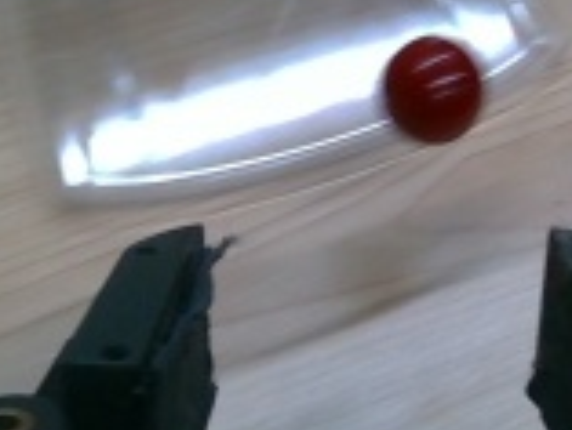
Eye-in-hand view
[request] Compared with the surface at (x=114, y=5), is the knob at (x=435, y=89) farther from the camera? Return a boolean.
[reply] False
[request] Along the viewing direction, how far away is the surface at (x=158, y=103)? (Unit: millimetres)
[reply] It's about 168 millimetres away.
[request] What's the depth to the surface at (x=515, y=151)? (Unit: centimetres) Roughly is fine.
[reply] Maybe 16 centimetres.
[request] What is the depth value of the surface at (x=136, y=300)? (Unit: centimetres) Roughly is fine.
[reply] Approximately 8 centimetres.
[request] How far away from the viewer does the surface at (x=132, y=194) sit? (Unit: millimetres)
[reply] Around 153 millimetres.
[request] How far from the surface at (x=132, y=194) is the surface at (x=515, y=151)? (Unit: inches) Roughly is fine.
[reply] The distance is about 3 inches.
